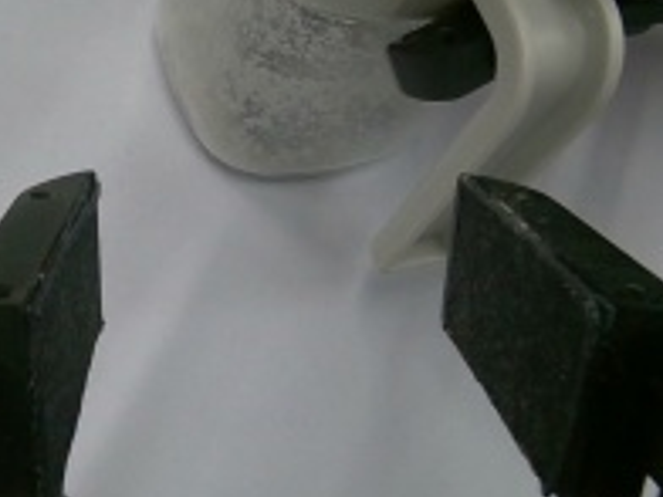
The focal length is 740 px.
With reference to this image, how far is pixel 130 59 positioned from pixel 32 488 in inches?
6.05

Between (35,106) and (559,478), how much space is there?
157mm

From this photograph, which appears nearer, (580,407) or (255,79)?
(580,407)

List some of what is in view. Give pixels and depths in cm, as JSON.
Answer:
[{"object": "white handle", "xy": [526, 69], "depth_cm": 13.1}]

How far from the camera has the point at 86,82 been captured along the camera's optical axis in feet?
0.636

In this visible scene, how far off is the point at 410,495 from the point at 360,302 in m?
0.049

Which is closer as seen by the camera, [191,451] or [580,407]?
[580,407]

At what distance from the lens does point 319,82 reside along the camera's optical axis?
0.165 m

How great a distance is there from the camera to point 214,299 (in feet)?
0.601

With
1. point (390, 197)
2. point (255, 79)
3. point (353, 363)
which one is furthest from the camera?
point (390, 197)

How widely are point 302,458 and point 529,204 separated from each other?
0.328 feet

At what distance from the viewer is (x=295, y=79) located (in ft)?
0.541

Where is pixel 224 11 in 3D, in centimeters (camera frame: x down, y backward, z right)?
(-5.2, -15.9, -2.4)

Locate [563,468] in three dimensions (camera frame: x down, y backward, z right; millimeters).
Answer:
(23, -83, 24)

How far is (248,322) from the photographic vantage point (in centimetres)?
18.4

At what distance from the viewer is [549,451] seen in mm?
85

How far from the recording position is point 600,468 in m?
0.083

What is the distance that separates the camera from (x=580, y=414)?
0.262 feet
